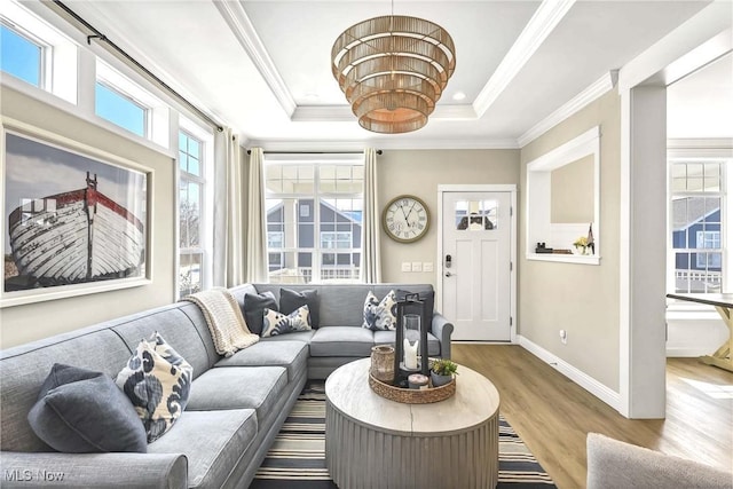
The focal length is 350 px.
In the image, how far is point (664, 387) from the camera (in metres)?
2.59

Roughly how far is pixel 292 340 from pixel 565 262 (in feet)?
9.11

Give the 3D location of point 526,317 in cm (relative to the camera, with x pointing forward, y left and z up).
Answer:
(445, -201, -92)

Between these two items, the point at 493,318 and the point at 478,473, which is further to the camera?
the point at 493,318

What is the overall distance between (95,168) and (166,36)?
99 cm

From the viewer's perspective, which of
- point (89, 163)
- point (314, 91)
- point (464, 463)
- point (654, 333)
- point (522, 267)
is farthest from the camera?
point (522, 267)

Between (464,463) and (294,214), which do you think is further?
(294,214)

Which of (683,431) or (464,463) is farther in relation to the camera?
(683,431)

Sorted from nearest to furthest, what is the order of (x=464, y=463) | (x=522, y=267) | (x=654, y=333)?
1. (x=464, y=463)
2. (x=654, y=333)
3. (x=522, y=267)

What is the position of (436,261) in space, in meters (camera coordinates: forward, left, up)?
(4.67, -0.93, -0.23)

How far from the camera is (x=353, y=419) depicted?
1.65 metres

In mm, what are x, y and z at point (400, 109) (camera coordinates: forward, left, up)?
(2057, -197, 786)

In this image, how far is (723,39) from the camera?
1992 millimetres

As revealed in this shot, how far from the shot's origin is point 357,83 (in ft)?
6.23

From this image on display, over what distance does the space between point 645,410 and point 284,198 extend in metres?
4.29

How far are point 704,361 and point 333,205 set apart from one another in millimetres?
4632

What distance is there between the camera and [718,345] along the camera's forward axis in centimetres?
411

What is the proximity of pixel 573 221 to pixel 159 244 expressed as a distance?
4.37 metres

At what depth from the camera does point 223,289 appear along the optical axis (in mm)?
3150

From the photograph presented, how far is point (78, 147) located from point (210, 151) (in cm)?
189

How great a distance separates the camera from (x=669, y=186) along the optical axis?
14.9 feet

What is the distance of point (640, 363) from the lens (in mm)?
2590

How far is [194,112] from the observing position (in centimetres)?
330
